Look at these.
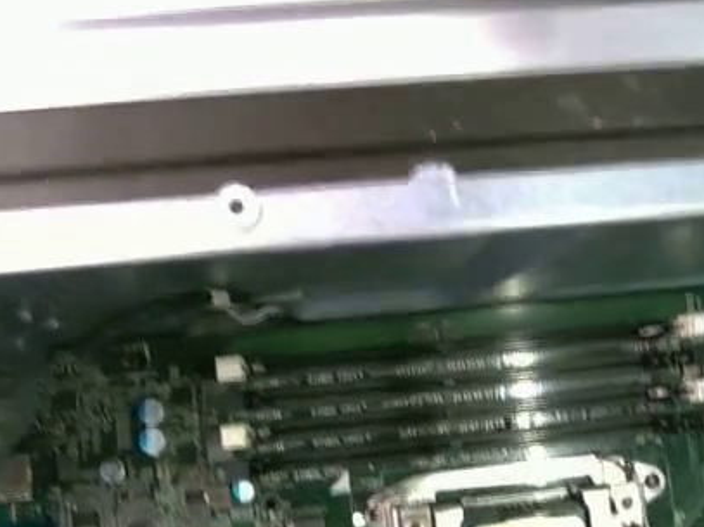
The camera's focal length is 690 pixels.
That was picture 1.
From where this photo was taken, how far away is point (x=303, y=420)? Maybe 8.5 inches.
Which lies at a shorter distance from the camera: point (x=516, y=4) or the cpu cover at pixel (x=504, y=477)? Going with the cpu cover at pixel (x=504, y=477).
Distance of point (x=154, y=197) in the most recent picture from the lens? Point (x=154, y=197) in the most recent picture sits about 3.0 inches away.
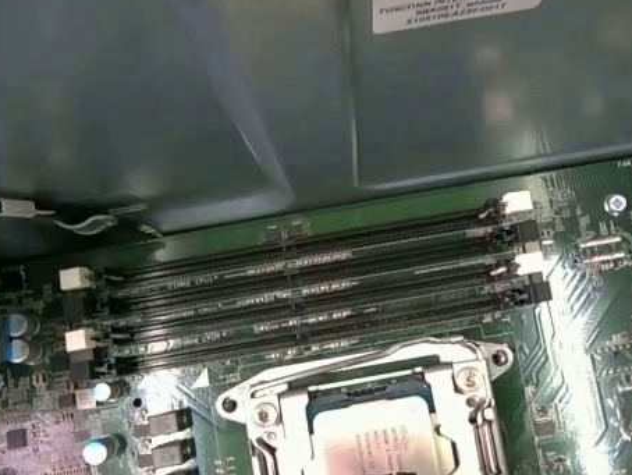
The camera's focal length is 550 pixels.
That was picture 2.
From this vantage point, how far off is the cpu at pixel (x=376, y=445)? The camera is 6.9 inches from the cpu at pixel (x=376, y=445).
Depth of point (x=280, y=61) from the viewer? 4.2 inches, roughly.
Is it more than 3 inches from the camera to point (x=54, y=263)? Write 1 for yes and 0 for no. 1
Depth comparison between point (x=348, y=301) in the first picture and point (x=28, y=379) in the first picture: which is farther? Point (x=348, y=301) in the first picture is deeper.
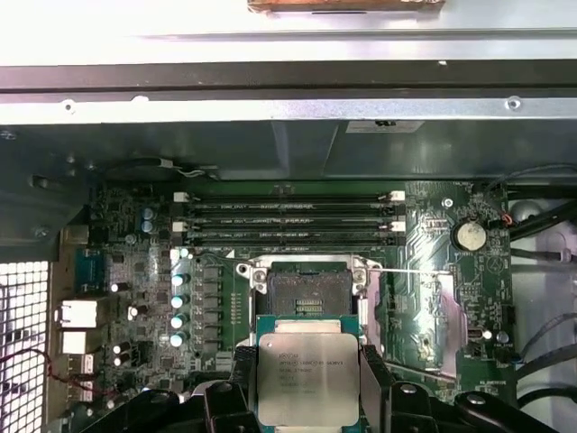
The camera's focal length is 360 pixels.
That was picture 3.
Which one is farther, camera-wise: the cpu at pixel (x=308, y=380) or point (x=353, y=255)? The farther one is point (x=353, y=255).
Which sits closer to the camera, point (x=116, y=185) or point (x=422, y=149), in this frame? I'd say point (x=422, y=149).
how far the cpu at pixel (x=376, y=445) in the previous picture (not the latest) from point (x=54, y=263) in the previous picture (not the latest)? It comes to 5.1 inches.
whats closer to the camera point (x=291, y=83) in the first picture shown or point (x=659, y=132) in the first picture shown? Should be point (x=659, y=132) in the first picture shown.
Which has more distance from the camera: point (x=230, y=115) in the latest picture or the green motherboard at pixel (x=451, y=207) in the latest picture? Farther: the green motherboard at pixel (x=451, y=207) in the latest picture
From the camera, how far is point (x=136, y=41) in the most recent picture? Point (x=136, y=41) in the most recent picture sits about 11.1 inches away.
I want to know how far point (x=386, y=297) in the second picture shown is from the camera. The depth is 7.5 inches.
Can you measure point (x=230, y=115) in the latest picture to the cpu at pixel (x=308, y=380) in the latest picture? The distance is about 4.3 inches.
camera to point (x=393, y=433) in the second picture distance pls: Close to 6.9 inches.
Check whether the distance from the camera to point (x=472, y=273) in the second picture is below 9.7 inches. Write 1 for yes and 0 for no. 1
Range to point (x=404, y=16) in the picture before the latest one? Roughly 3.8 inches from the viewpoint.
